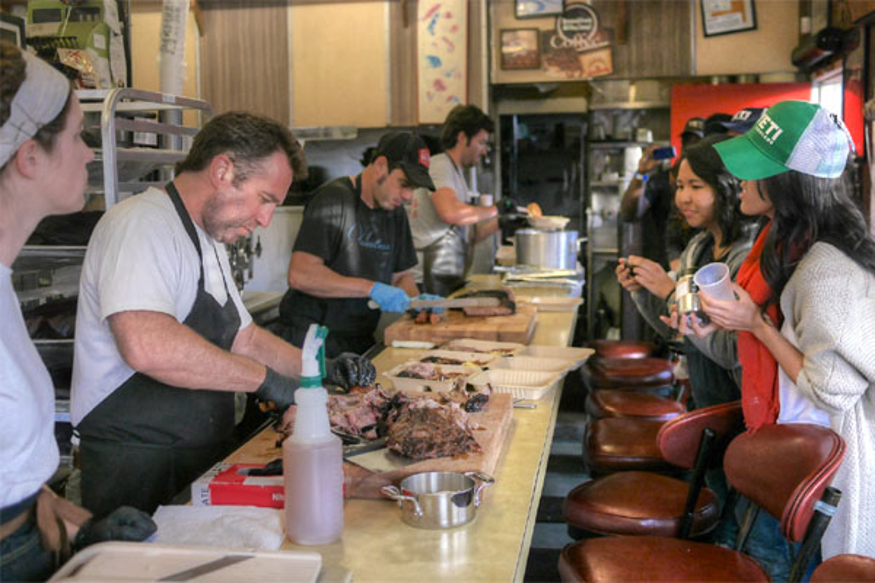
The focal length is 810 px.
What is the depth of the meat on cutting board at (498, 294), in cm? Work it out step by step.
Edge pixels: (455, 297), (513, 295)
True size ~ 27.6 cm
Apparent size = sqrt((513 - 455)**2 + (297 - 295)**2) = 58 px
Depth = focal length * true size / apparent size = 810 * 27.6 / 58 = 385.4 cm
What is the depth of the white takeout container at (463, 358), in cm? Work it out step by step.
Edge pixels: (423, 355), (494, 361)
True size ~ 26.7 cm
Apparent size = sqrt((494 - 423)**2 + (361 - 355)**2) = 71 px
Depth = focal length * true size / apparent size = 810 * 26.7 / 71 = 304.6 cm
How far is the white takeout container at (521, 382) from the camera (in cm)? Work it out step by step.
Edge pixels: (469, 377), (558, 382)
True size ~ 29.3 cm
Apparent size = sqrt((558 - 469)**2 + (382 - 377)**2) = 89 px
Depth = focal length * true size / apparent size = 810 * 29.3 / 89 = 266.7 cm
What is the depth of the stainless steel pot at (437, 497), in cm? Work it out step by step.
Edge pixels: (383, 486), (490, 485)
True size ~ 21.6 cm
Apparent size = sqrt((490 - 383)**2 + (486 - 485)**2) = 107 px
Depth = focal length * true size / apparent size = 810 * 21.6 / 107 = 163.5 cm
